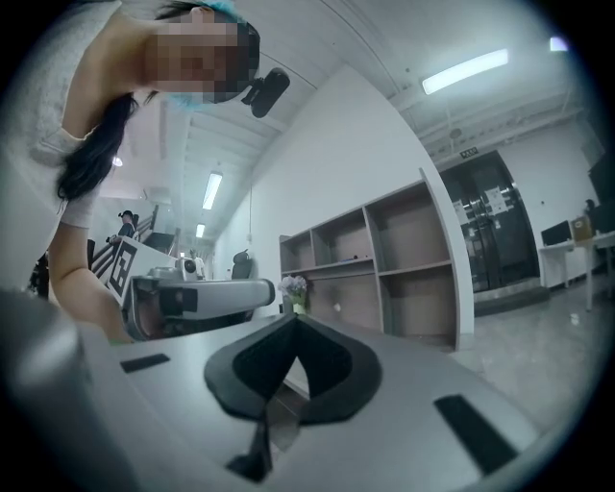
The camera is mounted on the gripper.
closer to viewer pixel (196, 151) vs pixel (174, 190) ... Pixel (196, 151)
range to pixel (344, 263) ... 0.60 m
more remote of pixel (191, 209) and pixel (251, 194) ... Pixel (191, 209)
viewer distance to pixel (193, 234) ... 3.86 m
camera-to-pixel (196, 163) distance ... 1.87 m
